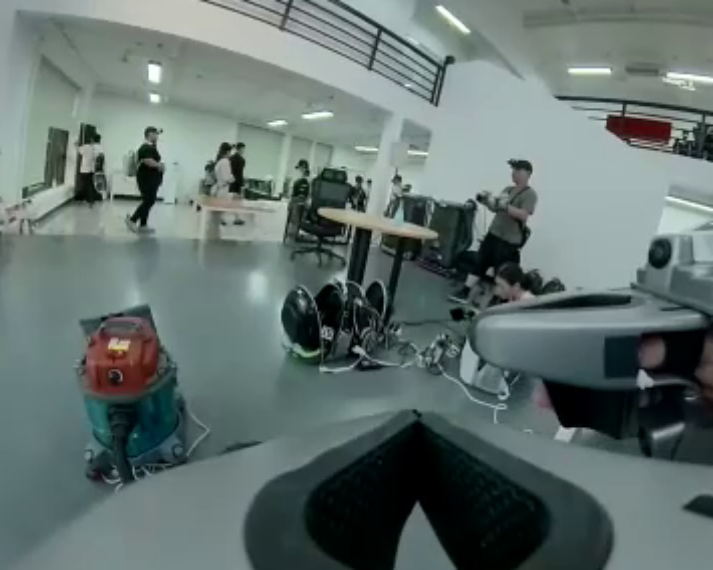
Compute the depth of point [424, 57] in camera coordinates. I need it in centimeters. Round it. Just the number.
473

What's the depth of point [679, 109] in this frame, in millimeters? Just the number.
2764

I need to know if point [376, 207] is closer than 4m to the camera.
No

